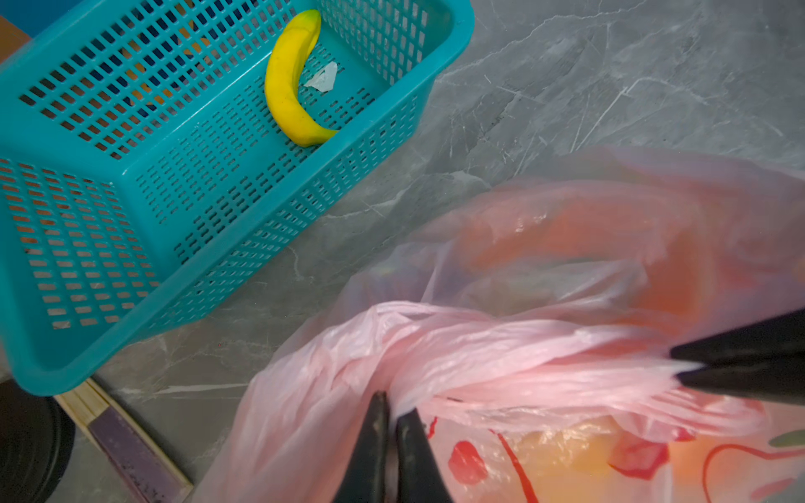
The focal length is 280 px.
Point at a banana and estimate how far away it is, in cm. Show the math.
Location: (297, 40)
Opposite edges: (288, 23), (305, 146)
Span in the image = √((305 − 288)² + (146 − 23)²) = 124 px
Actual span ≈ 12.9 cm
Distance = focal length × actual span / span in the image = 280 × 12.9 / 124 = 29.1 cm
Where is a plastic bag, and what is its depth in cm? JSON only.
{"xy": [501, 371], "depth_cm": 9.0}
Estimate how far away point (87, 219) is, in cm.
25.6
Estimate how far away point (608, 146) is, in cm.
25.9
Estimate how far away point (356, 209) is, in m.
0.28
